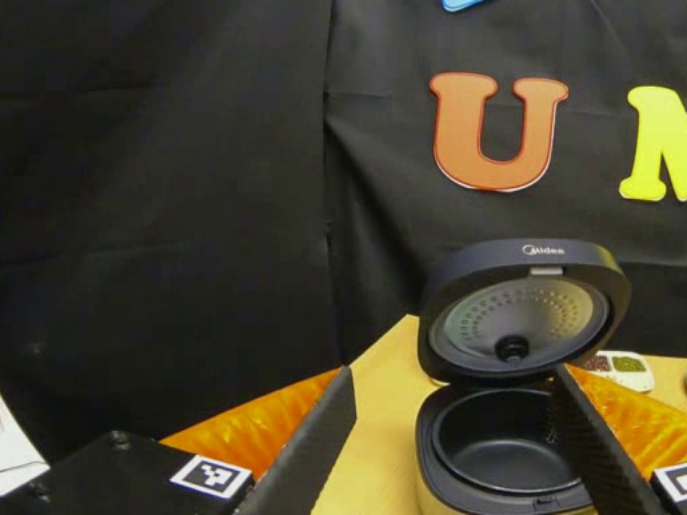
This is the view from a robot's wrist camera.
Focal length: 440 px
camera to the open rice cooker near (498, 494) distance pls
The open rice cooker near (498, 494) sits about 327 mm away.

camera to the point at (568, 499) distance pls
The point at (568, 499) sits about 294 mm away.

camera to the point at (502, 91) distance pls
The point at (502, 91) sits about 816 mm away.

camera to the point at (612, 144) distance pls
The point at (612, 144) sits about 732 mm away.

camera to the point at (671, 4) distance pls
The point at (671, 4) sits about 542 mm away.

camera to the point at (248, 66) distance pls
The point at (248, 66) sits about 805 mm away.

